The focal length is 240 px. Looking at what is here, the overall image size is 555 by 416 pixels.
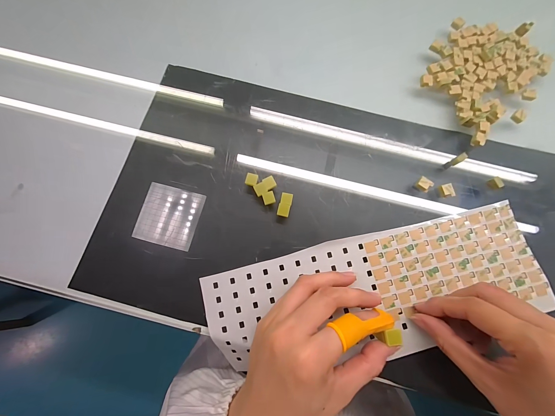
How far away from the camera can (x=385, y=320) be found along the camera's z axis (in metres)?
0.176

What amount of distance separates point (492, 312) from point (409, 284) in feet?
0.193

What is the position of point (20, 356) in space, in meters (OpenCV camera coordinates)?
(-1.110, 0.642, 1.038)

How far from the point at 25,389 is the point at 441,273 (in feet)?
5.801

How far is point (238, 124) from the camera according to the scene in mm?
1012

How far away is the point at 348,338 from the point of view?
0.155 meters

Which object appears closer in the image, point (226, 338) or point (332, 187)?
point (226, 338)

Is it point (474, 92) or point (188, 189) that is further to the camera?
point (188, 189)

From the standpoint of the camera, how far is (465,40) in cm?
25.9

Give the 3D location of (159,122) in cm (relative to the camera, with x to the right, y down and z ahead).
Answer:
(-44.7, -32.6, 91.2)

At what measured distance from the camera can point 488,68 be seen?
0.252 m

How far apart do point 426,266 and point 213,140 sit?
978mm

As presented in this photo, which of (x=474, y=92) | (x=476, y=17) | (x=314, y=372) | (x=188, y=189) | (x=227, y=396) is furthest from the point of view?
(x=188, y=189)

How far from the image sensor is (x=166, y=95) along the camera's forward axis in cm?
89.5

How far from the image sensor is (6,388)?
1.064 meters

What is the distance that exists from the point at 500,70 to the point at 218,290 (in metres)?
0.358

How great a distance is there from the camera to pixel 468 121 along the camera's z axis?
0.235m

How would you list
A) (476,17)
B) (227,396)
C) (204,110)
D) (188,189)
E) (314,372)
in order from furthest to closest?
(188,189)
(204,110)
(476,17)
(227,396)
(314,372)

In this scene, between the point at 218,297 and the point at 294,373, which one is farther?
the point at 218,297

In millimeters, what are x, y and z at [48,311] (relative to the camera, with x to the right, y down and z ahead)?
(-979, 442, 1027)

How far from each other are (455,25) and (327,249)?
0.288m

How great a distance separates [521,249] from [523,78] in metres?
0.179

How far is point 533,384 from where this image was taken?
5.31 inches
